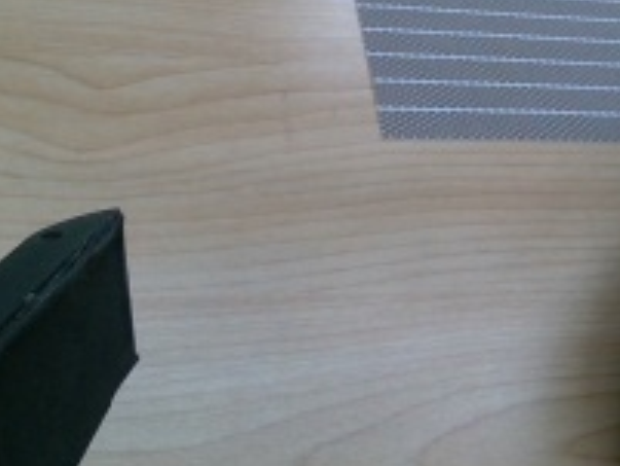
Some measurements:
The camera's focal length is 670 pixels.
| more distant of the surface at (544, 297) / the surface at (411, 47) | the surface at (411, 47) |
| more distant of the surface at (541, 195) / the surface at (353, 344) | the surface at (541, 195) |
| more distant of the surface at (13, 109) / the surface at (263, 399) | the surface at (13, 109) |
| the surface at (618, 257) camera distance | 20.1 centimeters |
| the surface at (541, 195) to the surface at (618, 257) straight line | 3.0 centimeters |
